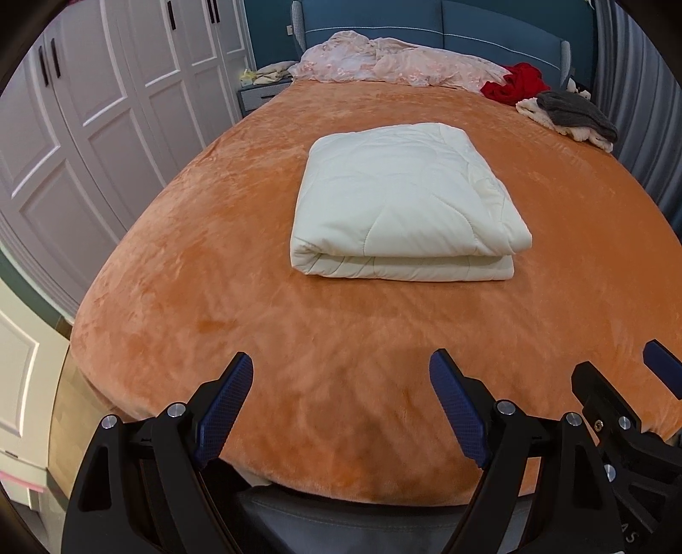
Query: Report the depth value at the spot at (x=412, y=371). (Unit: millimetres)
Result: Maybe 238 mm.
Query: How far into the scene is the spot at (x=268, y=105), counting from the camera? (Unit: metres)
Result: The depth is 0.835 m.
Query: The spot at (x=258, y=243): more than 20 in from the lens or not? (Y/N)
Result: N
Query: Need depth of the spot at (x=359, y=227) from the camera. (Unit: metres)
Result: 0.249 m, roughly.
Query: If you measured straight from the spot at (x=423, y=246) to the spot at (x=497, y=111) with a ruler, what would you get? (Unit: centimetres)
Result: The distance is about 101.3 cm.
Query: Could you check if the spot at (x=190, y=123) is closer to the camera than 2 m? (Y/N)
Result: Y
